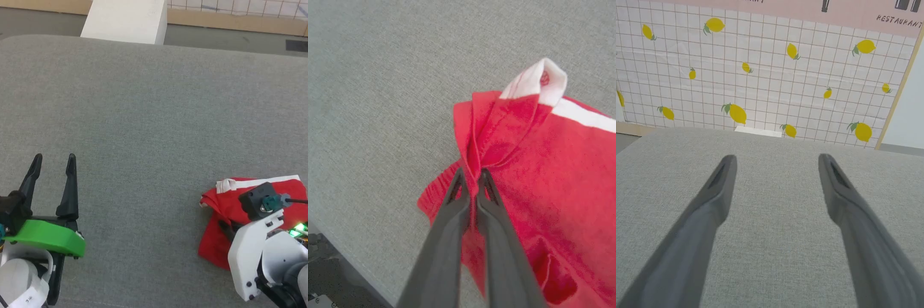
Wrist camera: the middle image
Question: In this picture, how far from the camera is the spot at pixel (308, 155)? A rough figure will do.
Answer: The estimated depth of the spot at pixel (308, 155) from the camera is 21 cm.

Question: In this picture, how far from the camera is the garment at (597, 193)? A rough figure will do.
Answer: The estimated depth of the garment at (597, 193) from the camera is 14 cm.

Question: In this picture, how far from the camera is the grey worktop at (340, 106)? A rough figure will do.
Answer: The estimated depth of the grey worktop at (340, 106) from the camera is 21 cm.

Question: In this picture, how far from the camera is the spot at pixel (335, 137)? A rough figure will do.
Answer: The estimated depth of the spot at pixel (335, 137) from the camera is 20 cm.

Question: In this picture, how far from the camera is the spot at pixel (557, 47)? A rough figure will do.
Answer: The estimated depth of the spot at pixel (557, 47) from the camera is 19 cm.

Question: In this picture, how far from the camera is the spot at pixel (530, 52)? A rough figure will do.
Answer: The estimated depth of the spot at pixel (530, 52) from the camera is 19 cm.

